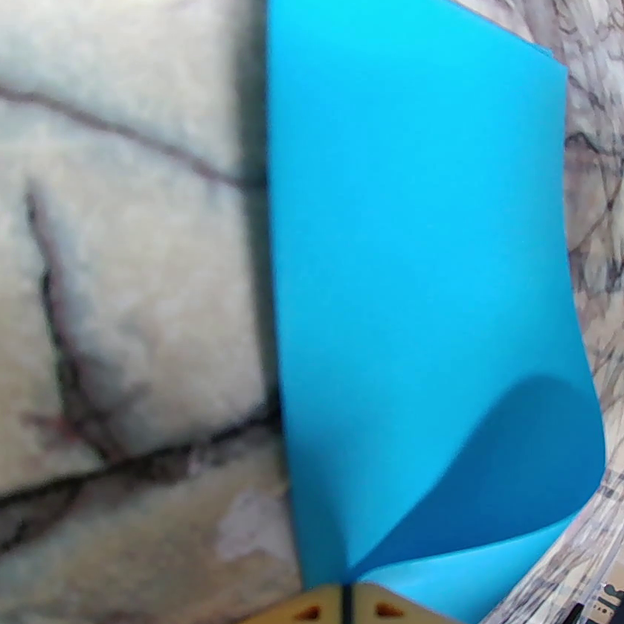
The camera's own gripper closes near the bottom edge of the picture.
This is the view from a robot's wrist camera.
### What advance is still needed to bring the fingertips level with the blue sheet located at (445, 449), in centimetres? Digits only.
2.1

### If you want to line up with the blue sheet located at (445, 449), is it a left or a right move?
right

